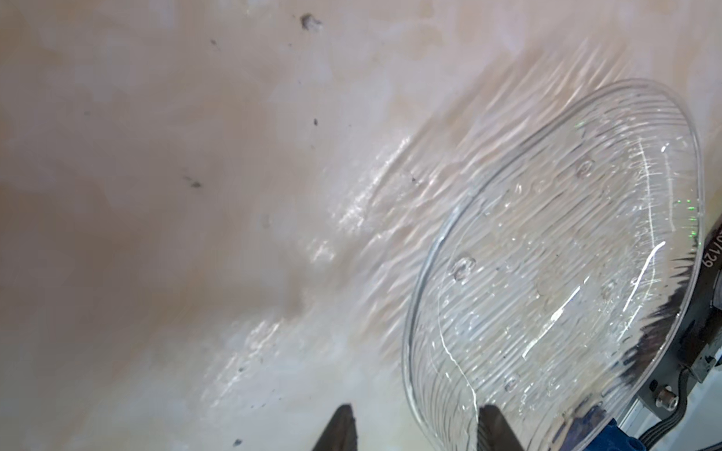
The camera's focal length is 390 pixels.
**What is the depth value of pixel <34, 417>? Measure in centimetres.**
Approx. 10 centimeters

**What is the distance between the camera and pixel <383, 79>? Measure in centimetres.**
Approx. 10 centimeters

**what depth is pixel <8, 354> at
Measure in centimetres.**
Approx. 10 centimeters

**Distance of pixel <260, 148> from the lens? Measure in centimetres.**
Approx. 10 centimeters

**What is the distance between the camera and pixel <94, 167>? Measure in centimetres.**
Approx. 9 centimeters

